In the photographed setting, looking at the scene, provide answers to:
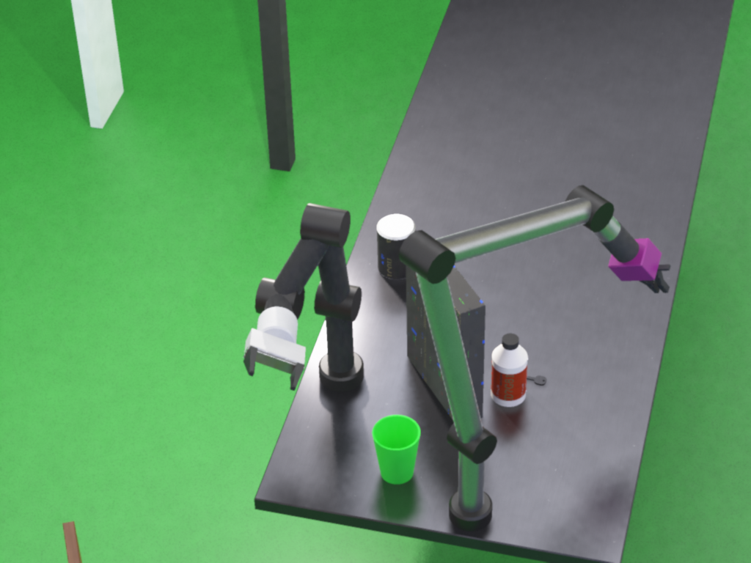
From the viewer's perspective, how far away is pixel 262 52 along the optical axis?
4681 millimetres

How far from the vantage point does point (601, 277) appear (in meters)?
3.66

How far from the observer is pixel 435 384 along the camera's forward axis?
3.42 m

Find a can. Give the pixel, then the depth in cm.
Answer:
(392, 243), 360.0 cm

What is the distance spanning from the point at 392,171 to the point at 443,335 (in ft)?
3.65

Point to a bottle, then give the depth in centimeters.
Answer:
[509,372], 335.1 centimeters

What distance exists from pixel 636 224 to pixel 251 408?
1.04 m

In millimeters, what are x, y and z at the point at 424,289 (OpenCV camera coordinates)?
(71, 12, 2770)

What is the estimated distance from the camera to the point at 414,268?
272.9cm

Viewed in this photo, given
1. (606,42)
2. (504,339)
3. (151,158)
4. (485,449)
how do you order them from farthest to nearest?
(151,158), (606,42), (504,339), (485,449)

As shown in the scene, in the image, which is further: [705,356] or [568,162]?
[705,356]

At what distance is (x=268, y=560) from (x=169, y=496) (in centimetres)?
28.6

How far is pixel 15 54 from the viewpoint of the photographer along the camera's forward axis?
5.34m

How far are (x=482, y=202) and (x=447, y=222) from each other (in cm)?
9.4

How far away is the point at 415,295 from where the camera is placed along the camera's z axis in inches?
132.38

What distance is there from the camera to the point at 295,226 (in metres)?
4.77

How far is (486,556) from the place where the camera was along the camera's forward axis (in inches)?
156.32

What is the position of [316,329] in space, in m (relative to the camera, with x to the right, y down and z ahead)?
(-0.140, 0.114, 4.487)

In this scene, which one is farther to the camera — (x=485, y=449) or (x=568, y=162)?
(x=568, y=162)
